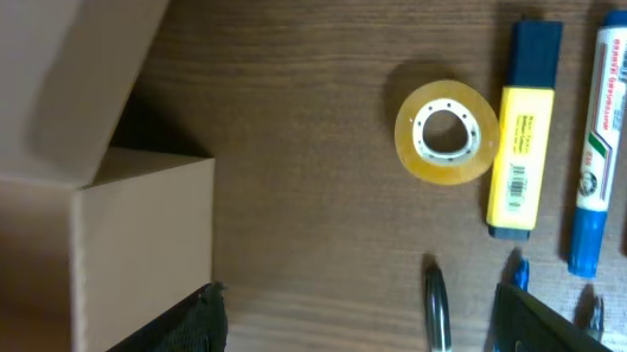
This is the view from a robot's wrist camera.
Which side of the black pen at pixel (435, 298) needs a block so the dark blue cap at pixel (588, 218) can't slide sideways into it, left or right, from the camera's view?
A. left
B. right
B. right

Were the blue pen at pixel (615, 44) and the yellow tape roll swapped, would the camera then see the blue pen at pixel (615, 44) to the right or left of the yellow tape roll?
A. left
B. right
A. left

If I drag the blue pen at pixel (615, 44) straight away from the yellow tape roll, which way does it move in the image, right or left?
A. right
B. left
A. right

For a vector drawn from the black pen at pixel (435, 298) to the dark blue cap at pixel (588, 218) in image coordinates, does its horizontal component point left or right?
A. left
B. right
B. right

